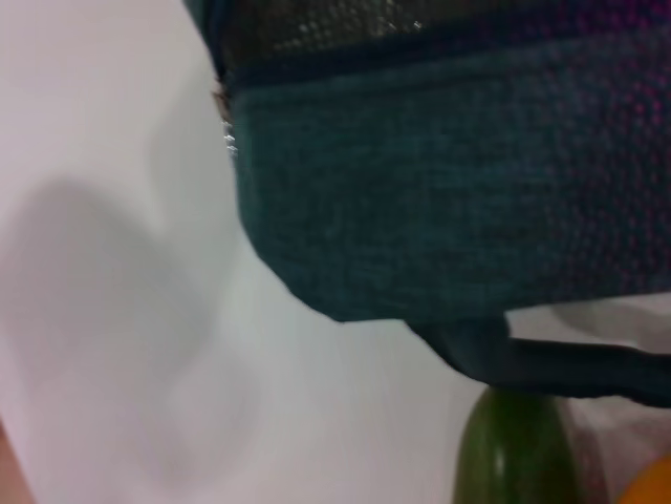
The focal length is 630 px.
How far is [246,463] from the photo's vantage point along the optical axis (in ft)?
0.968

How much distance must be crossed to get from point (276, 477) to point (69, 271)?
16.1cm

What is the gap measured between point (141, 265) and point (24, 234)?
8.1cm

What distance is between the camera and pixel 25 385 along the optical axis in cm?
34.6

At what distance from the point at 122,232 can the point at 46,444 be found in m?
0.118

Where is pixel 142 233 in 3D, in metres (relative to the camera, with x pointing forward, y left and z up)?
(0.338, 0.106, 0.011)

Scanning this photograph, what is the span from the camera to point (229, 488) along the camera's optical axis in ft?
0.973

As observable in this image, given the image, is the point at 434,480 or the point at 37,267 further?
the point at 37,267

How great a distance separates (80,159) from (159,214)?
0.066 metres

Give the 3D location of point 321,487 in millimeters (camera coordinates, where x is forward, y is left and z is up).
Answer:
(278, 9, -101)

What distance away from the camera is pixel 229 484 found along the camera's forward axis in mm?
297

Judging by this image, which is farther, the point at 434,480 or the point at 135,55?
the point at 135,55

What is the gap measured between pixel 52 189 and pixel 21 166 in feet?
0.095

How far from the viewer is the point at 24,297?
35.3cm

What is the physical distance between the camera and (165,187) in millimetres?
339

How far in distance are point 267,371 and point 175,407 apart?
5.4 cm

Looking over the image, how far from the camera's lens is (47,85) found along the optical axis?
38.0 cm

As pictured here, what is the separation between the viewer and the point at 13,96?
38.7 cm

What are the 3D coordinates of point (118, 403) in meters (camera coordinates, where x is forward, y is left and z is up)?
(0.325, 0.114, -0.076)

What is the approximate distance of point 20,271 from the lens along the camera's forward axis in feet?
1.173
